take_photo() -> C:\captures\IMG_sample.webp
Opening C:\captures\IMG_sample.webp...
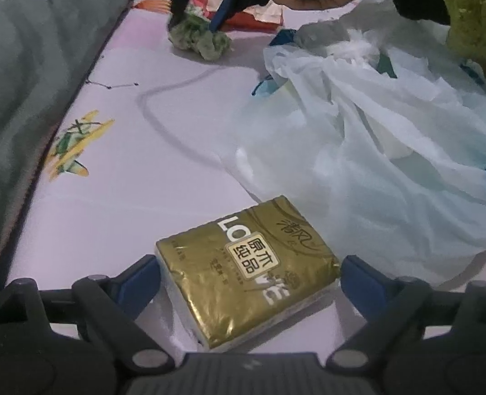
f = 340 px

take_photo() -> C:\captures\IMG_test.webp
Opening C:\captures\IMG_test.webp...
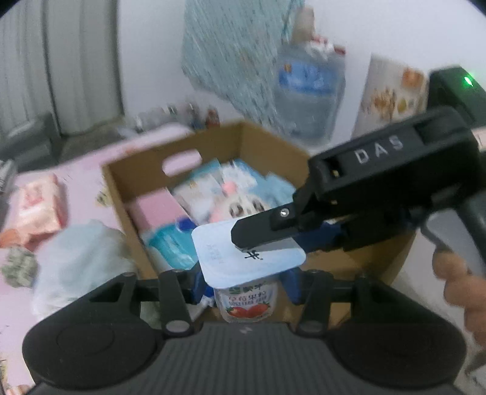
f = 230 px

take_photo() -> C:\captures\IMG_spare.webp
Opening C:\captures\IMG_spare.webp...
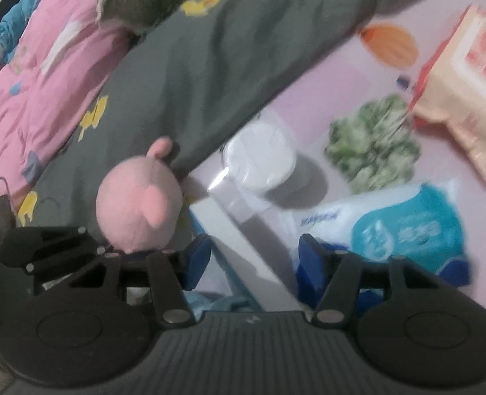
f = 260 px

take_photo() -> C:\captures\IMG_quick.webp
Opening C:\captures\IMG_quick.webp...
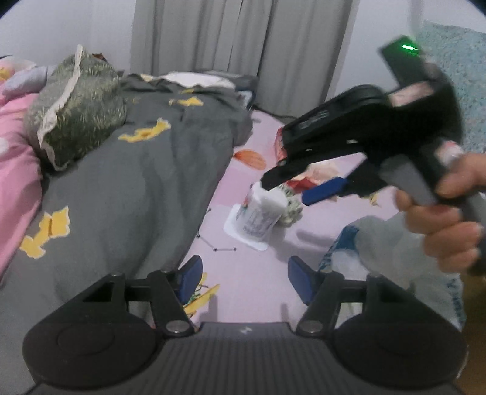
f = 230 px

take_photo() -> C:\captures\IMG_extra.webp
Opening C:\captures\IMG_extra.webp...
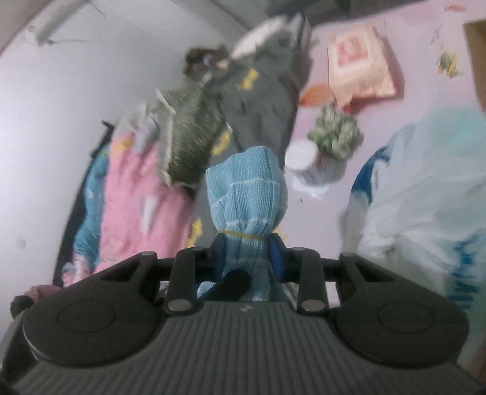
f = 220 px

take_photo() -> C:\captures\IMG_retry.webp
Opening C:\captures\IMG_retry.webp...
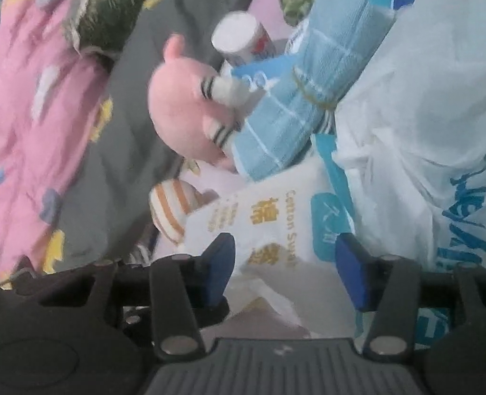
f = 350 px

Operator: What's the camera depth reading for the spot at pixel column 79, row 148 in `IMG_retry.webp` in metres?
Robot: The camera is 0.470 m from the spot at pixel column 79, row 148 in `IMG_retry.webp`.
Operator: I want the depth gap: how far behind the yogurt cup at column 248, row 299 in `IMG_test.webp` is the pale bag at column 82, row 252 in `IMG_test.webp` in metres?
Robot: Depth difference is 0.055 m.
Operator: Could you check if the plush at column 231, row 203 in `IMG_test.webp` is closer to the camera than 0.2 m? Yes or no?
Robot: no
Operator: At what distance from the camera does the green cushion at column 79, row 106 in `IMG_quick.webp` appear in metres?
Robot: That's 0.273 m.
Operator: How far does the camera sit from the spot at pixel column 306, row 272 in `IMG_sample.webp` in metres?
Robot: Estimated at 0.143 m.
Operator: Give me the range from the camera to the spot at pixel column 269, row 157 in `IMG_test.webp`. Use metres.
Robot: Maybe 0.426 m.
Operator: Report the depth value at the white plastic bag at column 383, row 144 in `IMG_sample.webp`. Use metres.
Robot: 0.159 m, roughly.
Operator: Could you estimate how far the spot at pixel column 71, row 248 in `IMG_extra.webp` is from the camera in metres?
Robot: The spot at pixel column 71, row 248 in `IMG_extra.webp` sits about 1.494 m away.
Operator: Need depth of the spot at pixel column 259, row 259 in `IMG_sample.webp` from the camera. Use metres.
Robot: Roughly 0.144 m from the viewpoint.
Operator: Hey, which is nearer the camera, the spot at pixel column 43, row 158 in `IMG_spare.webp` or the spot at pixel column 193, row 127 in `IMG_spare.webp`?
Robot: The spot at pixel column 193, row 127 in `IMG_spare.webp`, it seems.
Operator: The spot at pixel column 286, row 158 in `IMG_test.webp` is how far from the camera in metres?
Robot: The spot at pixel column 286, row 158 in `IMG_test.webp` sits about 0.395 m away.
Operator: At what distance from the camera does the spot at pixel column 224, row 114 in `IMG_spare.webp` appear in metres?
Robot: About 0.236 m from the camera.
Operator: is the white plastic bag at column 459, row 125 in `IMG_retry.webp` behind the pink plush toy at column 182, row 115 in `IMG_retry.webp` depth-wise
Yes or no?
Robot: no
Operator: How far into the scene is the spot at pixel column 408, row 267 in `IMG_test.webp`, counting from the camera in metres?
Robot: 0.743 m.
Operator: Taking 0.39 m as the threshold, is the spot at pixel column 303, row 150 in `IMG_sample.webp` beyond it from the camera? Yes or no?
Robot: no
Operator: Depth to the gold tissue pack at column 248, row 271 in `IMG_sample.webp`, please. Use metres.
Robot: Close to 0.140 m.
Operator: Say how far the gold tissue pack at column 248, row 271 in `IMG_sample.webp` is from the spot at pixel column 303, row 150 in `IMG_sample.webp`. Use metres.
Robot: About 0.081 m, straight-line.
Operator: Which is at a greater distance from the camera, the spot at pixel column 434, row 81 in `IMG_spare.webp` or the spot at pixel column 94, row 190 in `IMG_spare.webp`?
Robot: The spot at pixel column 94, row 190 in `IMG_spare.webp` is farther.
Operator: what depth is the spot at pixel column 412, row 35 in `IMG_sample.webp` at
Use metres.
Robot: Close to 0.186 m.
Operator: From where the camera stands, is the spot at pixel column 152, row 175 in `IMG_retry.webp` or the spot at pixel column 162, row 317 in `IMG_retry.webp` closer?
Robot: The spot at pixel column 162, row 317 in `IMG_retry.webp` is nearer the lens.
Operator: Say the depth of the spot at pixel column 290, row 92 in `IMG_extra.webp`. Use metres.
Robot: The depth is 0.422 m.
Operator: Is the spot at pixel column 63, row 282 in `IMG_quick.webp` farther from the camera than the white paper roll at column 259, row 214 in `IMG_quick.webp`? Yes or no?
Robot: no
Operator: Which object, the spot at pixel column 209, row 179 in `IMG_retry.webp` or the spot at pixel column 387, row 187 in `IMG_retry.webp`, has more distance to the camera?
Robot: It's the spot at pixel column 209, row 179 in `IMG_retry.webp`.
